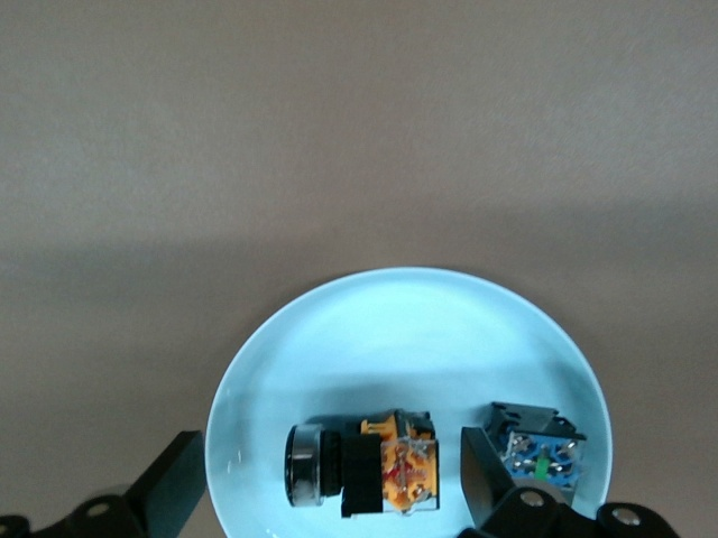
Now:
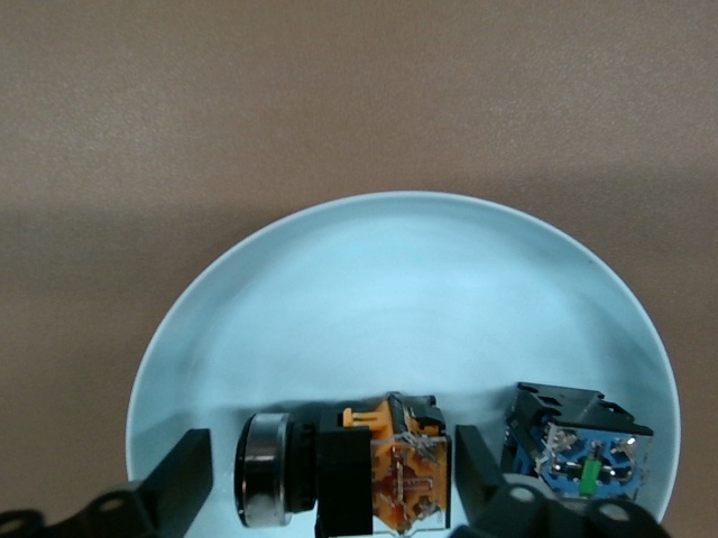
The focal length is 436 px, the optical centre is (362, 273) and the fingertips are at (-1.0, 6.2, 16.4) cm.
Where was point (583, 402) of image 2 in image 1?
[539, 417]
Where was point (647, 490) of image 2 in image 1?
[590, 482]
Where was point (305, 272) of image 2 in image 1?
[334, 320]
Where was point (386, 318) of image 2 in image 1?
[393, 353]
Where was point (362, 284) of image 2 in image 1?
[376, 328]
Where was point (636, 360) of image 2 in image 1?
[578, 386]
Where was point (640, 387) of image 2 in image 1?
[580, 404]
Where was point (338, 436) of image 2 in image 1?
[358, 441]
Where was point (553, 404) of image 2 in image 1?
[515, 417]
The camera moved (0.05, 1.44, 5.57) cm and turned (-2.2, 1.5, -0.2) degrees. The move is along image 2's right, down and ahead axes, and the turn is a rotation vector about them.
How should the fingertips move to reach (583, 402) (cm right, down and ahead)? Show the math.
In image 1: (539, 417)
Lens distortion: small
Corrected for the turn = (539, 417) rotated by (2.2, -1.5, 0.2) degrees = (523, 398)
Shift in x = 523 − 583 = -60 px
Pixels from centre = 523 − 362 = 161 px
Depth = (focal length × move right − pixels from centre × move ahead) ÷ shift = (436 × 0.05 − 161 × 5.57) ÷ (-60) = (21.8 − 896.77) ÷ (-60) = -874.97 ÷ (-60) = 14.6 cm
Right of the camera = (x − centre x) × depth ÷ focal length = (583 − 362) × 14.6 ÷ 436 = 7.4 cm
Down from the camera = (y − centre y) × depth ÷ focal length = (402 − 273) × 14.6 ÷ 436 = 4.3 cm
Offset = (right, down, depth) − fingertips = (7.4, 4.3, 14.6) − (-1.0, 6.2, 16.4) = (8.4, -1.9, -1.8) cm
Between the fingers? no
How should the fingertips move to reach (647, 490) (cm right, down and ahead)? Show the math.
In image 1: (590, 482)
Lens distortion: small
Corrected for the turn = (590, 482) rotated by (2.2, -1.5, 0.2) degrees = (571, 460)
Shift in x = 571 − 647 = -76 px
Pixels from centre = 571 − 362 = 209 px
Depth = (focal length × move right − pixels from centre × move ahead) ÷ shift = (436 × 0.05 − 209 × 5.57) ÷ (-76) = (21.8 − 1164.13) ÷ (-76) = -1142.33 ÷ (-76) = 15.0 cm
Right of the camera = (x − centre x) × depth ÷ focal length = (647 − 362) × 15.0 ÷ 436 = 9.8 cm
Down from the camera = (y − centre y) × depth ÷ focal length = (490 − 273) × 15.0 ÷ 436 = 7.5 cm
Offset = (right, down, depth) − fingertips = (9.8, 7.5, 15.0) − (-1.0, 6.2, 16.4) = (10.8, 1.3, -1.4) cm
Between the fingers? no
